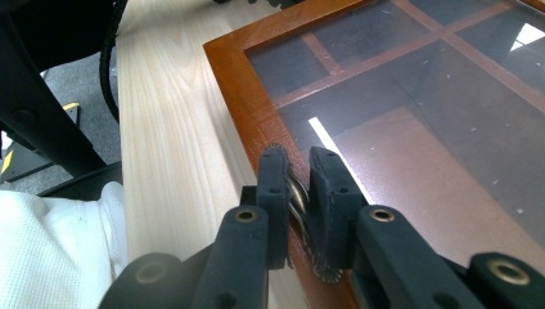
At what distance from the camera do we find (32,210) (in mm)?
265

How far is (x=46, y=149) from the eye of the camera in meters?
0.393

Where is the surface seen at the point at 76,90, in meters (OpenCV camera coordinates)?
(-1.008, -0.327, 1.430)

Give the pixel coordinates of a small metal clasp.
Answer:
(296, 196)

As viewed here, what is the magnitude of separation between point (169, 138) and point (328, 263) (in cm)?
18.5

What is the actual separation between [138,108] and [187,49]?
0.082 meters

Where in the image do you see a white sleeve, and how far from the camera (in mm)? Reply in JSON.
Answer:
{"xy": [50, 256], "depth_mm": 240}

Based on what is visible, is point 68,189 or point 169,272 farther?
point 68,189

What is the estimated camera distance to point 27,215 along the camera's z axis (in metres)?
0.255

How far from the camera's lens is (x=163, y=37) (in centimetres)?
30.8

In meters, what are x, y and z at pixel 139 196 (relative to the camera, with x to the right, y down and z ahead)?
(-0.098, 0.031, 0.206)

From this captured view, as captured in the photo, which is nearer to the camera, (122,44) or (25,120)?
(122,44)

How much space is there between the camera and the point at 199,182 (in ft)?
0.665

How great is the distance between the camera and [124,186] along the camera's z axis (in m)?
0.214

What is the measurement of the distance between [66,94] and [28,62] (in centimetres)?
138.5

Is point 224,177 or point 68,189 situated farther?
point 68,189

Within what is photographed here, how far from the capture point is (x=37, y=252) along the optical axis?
0.769 ft

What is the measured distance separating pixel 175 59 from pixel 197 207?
167mm

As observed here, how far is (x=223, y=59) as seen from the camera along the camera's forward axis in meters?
0.184
